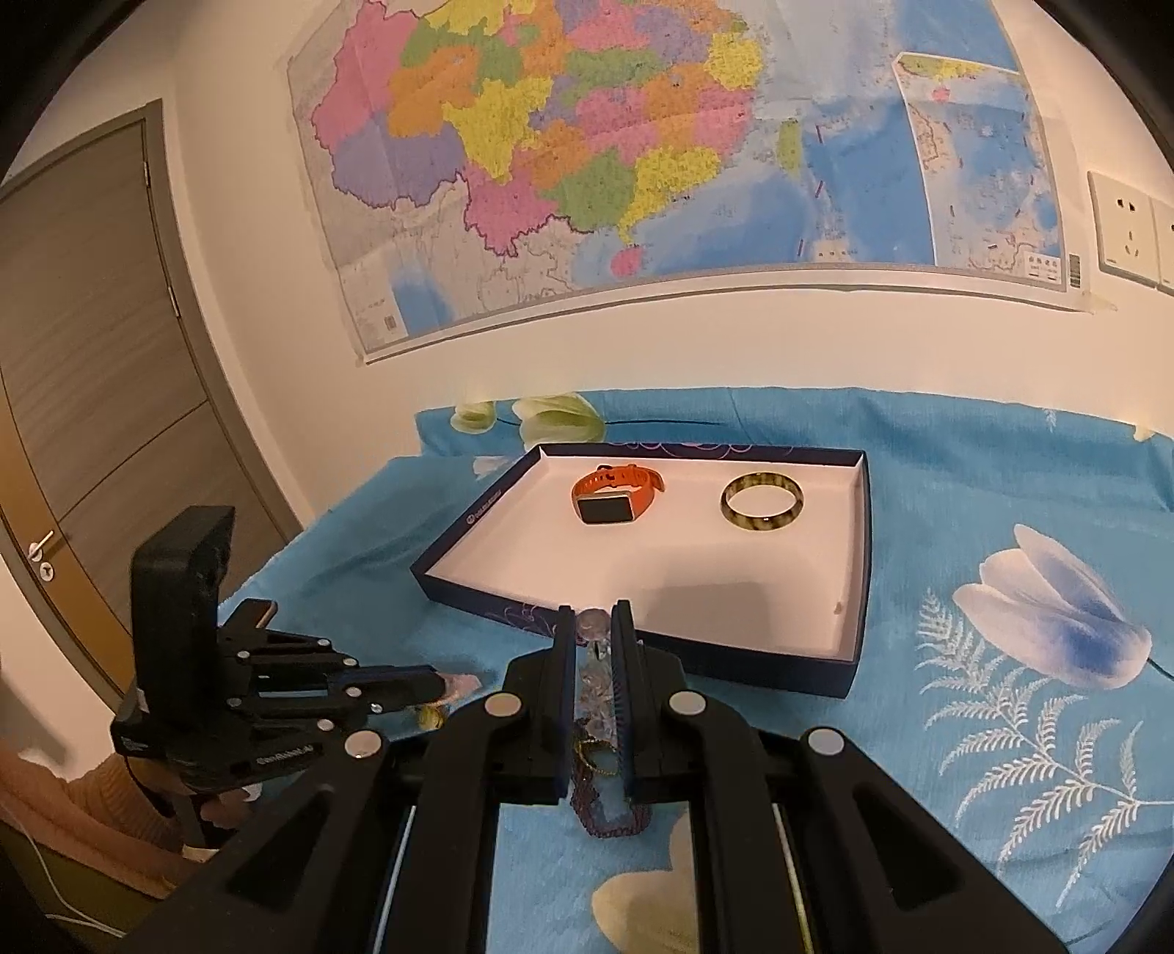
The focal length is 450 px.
1. Edge to edge, how wide is the watch at (x=613, y=494) (cm)?
7.1 centimeters
2. Which is nearer in depth, the large map or the box?
The box
